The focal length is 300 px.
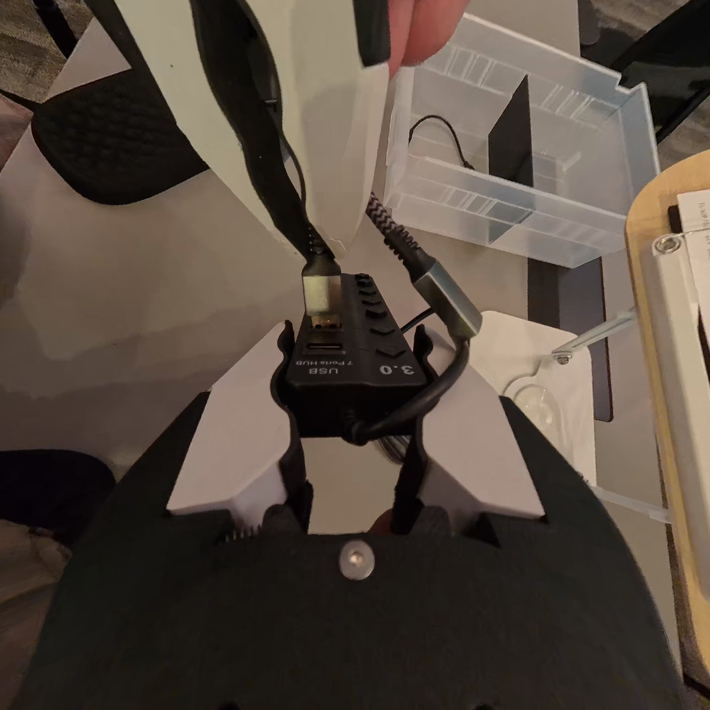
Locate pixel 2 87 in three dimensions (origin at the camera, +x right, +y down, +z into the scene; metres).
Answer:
(-1.189, -0.902, 1.005)

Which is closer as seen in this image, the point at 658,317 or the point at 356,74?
the point at 356,74

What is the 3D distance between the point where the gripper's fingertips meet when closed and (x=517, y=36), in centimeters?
42.7

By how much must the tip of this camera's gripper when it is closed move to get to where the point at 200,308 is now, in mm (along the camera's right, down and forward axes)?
(-151, -31, 139)

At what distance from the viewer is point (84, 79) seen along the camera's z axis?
1.052ft

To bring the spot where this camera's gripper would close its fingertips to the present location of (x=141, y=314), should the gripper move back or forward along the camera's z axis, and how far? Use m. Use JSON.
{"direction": "forward", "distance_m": 0.126}

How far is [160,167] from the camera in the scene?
11.76 inches

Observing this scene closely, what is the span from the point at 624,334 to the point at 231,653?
1.738ft

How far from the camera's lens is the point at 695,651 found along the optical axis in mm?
1090

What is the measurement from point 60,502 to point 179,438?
24.1cm

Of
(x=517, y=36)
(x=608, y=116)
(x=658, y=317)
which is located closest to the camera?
(x=658, y=317)

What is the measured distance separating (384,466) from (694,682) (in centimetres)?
156.5

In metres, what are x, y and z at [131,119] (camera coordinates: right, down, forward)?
(-0.226, -0.239, 0.301)

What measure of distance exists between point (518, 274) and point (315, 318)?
0.360m

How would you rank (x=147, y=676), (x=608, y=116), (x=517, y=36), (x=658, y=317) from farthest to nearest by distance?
(x=608, y=116), (x=517, y=36), (x=658, y=317), (x=147, y=676)

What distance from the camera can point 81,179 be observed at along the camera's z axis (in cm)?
27.8

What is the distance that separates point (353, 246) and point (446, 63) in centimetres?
25.3

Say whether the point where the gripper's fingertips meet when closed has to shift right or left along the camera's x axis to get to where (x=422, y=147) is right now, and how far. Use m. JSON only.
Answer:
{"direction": "right", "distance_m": 0.090}

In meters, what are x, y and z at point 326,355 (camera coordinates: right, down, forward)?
(-0.010, 0.000, 0.103)

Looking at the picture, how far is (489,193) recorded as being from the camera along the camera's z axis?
29.3cm

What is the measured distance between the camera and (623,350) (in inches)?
15.55

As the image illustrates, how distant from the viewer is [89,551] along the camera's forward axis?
54 millimetres

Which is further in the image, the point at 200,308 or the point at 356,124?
the point at 200,308

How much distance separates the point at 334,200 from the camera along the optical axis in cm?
9.0

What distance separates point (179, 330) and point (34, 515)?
0.550 feet

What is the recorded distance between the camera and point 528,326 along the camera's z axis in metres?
0.366

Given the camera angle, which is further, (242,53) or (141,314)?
(141,314)
